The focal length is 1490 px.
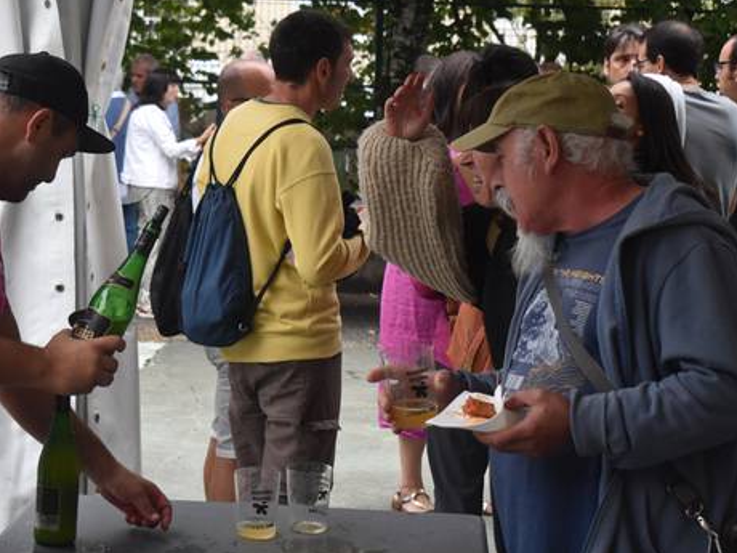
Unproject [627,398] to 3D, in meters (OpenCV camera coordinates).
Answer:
(0.44, 0.21, 2.54)

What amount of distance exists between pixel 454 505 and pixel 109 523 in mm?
1910

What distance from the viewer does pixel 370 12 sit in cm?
1317

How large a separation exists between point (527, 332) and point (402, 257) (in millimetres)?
1275

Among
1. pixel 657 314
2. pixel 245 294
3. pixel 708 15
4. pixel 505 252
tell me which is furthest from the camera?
pixel 708 15

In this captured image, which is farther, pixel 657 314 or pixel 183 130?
pixel 183 130

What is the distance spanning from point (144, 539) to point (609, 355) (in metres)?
1.01

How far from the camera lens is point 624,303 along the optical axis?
2.59 meters

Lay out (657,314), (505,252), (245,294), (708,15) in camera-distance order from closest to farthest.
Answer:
(657,314) → (505,252) → (245,294) → (708,15)

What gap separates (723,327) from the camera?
8.19 feet

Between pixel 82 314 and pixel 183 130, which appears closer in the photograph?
pixel 82 314

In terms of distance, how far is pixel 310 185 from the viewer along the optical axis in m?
4.65

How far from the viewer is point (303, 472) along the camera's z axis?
9.84ft

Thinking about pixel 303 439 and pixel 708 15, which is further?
pixel 708 15

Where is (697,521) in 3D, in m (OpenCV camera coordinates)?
(0.57, 0.42, 2.61)

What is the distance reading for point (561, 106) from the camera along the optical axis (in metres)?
2.74

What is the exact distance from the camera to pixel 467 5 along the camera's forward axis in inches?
492

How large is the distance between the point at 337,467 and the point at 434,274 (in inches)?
136

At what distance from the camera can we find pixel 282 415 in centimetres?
481

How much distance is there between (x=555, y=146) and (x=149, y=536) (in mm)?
1124

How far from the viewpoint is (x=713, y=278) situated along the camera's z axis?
8.25 feet

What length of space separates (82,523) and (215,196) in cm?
186

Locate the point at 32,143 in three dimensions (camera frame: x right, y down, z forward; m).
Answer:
(-0.64, -0.25, 2.82)
